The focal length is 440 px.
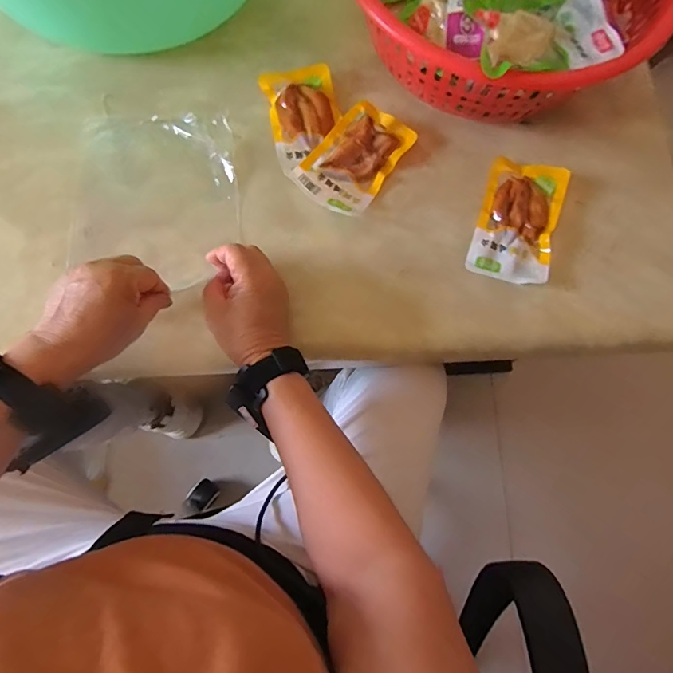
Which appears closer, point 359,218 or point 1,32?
point 359,218

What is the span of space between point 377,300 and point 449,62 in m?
0.236

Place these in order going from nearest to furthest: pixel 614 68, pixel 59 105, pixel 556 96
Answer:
pixel 614 68 → pixel 556 96 → pixel 59 105

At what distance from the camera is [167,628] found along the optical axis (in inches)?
8.65

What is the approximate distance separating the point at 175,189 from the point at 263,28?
0.245 m

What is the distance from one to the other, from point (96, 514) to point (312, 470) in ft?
1.049

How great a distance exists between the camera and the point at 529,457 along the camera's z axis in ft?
3.562

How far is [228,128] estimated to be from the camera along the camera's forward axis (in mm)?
504

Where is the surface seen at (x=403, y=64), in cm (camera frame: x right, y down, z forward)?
(6.8, -27.9, 45.6)

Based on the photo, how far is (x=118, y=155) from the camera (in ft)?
1.632

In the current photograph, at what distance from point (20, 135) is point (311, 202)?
349 mm

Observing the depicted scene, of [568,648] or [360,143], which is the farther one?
[360,143]

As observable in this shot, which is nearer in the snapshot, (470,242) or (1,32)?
(470,242)

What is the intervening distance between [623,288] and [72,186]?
601 mm

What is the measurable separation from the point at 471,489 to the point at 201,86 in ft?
3.059

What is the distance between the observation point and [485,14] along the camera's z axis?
394 mm

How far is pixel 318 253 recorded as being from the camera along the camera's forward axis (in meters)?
0.464

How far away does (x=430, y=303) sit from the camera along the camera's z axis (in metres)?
0.458

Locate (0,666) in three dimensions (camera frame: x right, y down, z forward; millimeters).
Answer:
(-144, 141, 190)

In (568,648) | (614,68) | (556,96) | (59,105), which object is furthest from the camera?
(59,105)

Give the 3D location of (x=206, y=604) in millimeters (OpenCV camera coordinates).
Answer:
(-71, 146, 242)

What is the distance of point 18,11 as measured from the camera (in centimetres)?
58.7

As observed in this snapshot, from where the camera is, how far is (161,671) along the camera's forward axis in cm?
19.9
